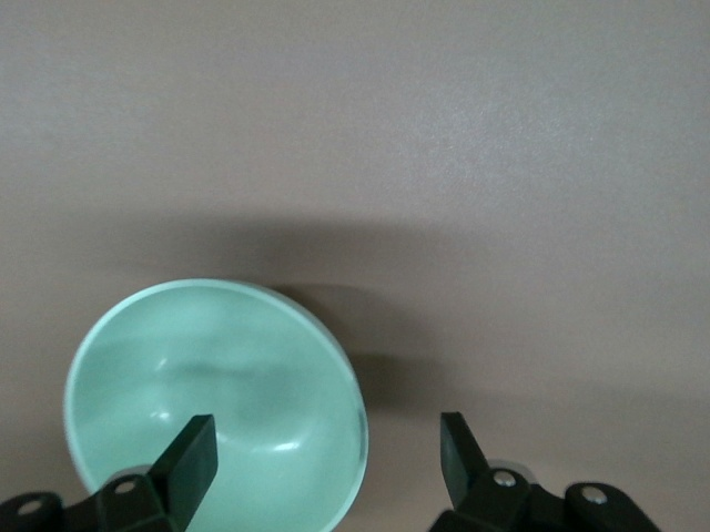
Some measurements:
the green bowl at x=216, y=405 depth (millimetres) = 233
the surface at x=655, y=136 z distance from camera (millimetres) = 196
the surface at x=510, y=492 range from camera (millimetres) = 102
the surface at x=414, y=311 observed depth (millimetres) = 221
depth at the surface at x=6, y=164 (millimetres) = 229
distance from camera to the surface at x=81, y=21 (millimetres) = 212
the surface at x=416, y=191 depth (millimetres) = 211
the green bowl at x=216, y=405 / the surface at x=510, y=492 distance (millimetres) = 175
